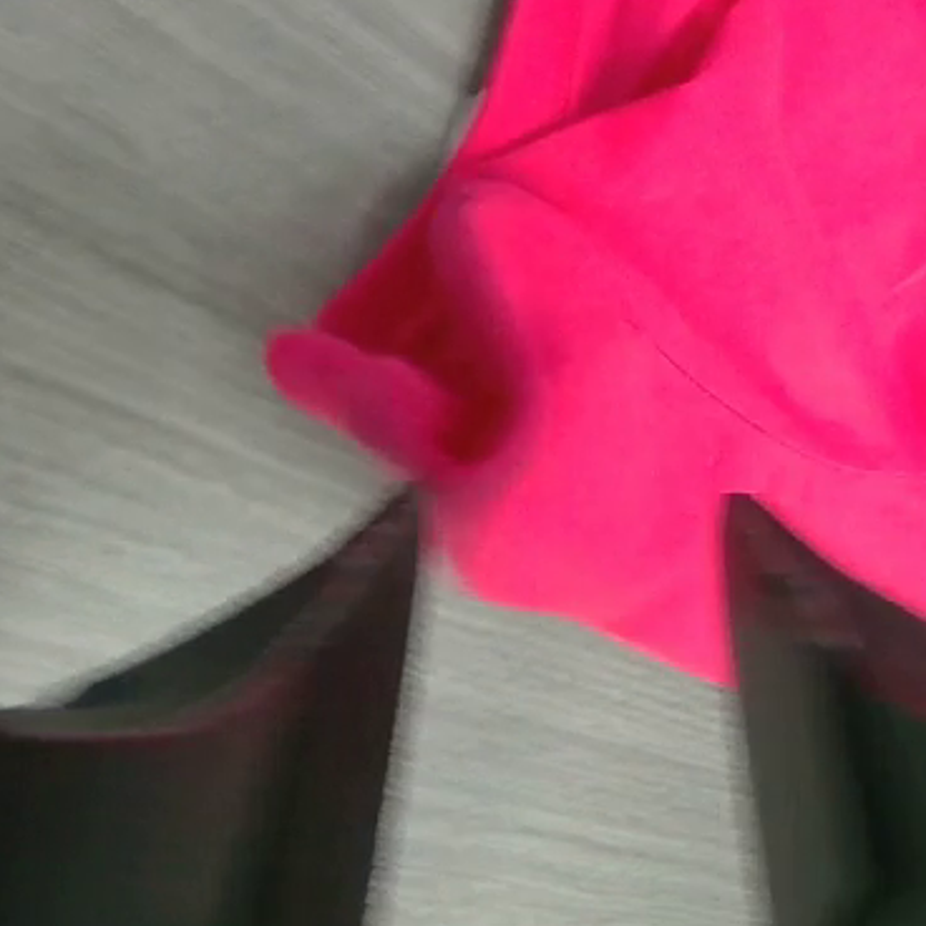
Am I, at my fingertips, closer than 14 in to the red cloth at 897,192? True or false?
true
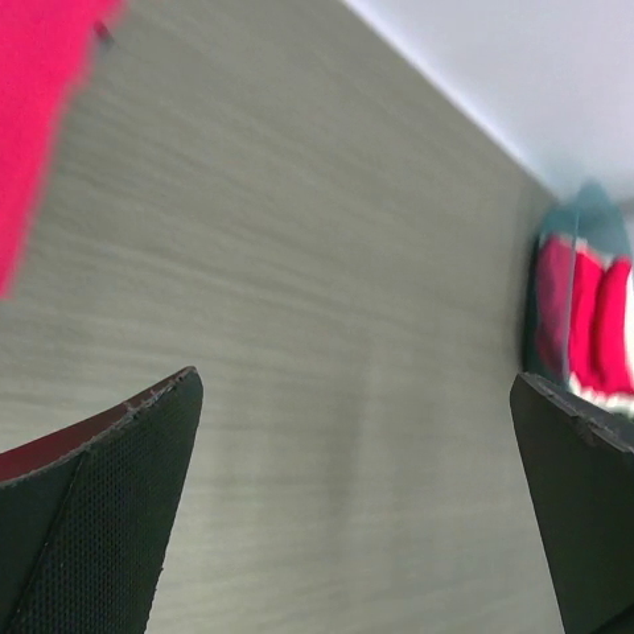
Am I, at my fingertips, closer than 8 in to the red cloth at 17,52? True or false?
false
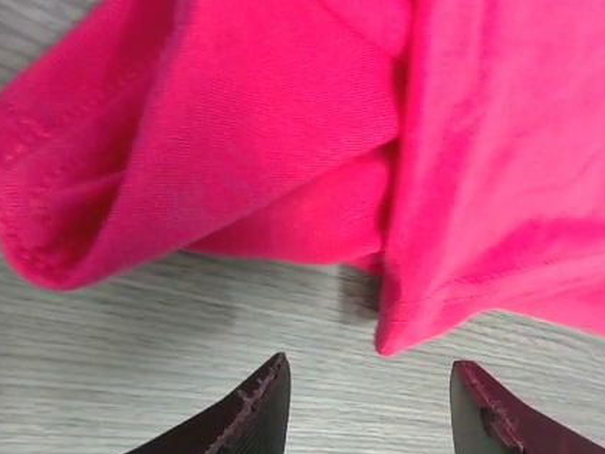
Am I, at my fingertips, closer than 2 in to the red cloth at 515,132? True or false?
false
